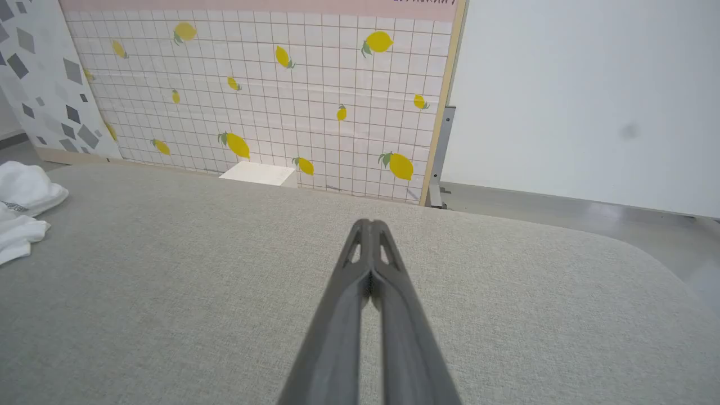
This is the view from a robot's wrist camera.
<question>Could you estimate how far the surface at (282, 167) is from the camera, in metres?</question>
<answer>1.007 metres</answer>
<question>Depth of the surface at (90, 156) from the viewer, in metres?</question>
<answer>1.178 metres</answer>
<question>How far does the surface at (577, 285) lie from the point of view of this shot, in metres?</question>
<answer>0.305 metres</answer>
